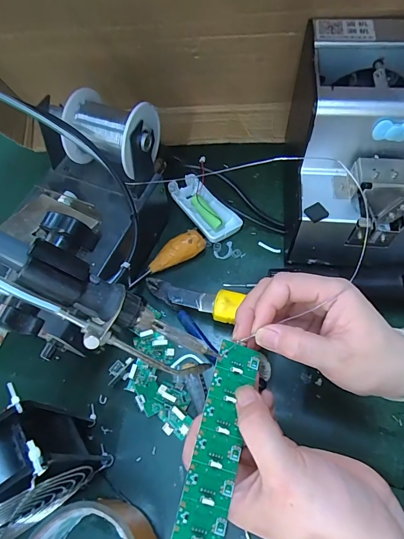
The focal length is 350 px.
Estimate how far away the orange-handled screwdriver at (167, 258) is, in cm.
36.2
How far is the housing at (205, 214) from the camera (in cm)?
39.2
